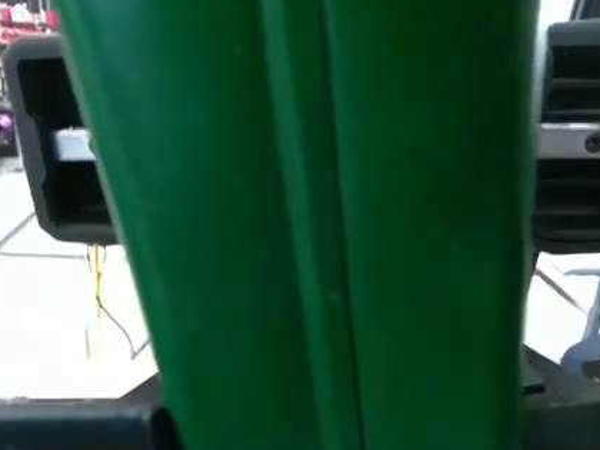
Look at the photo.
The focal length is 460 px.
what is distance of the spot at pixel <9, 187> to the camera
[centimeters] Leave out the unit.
397.3
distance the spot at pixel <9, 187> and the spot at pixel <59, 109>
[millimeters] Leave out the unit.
4570
